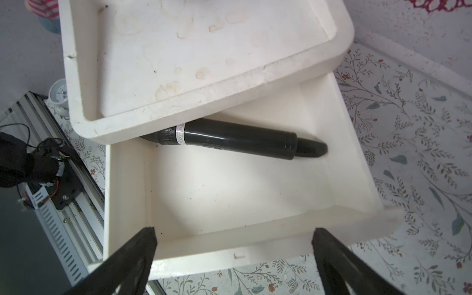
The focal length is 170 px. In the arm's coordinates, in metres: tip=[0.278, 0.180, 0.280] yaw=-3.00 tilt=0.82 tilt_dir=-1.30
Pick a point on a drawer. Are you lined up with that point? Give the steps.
Drawer: pixel (256, 240)
Where the gripper would land, going straight down: (246, 223)
Offset right in the picture ≈ 0.011 m
Offset up in the picture ≈ -0.010 m
Picture right, in the arm's axes = (cos(yaw), sin(yaw)) = (cos(-3.00), sin(-3.00)) = (-0.990, -0.141)
Picture up, in the arm's axes = (-sin(yaw), cos(yaw)) = (0.141, -0.990)
Move = offset right * picture right + offset up * picture up = 0.011 * (-0.990, -0.141) + (-0.010) * (0.141, -0.990) = (-0.012, 0.008) m
New position = tip + move = (0.278, 0.180) + (-0.012, 0.008) = (0.266, 0.188) m
Distance to move = sqrt((-0.012)^2 + 0.008^2) = 0.014 m
Lined up (within 0.02 m)? 0.014 < 0.02, so yes
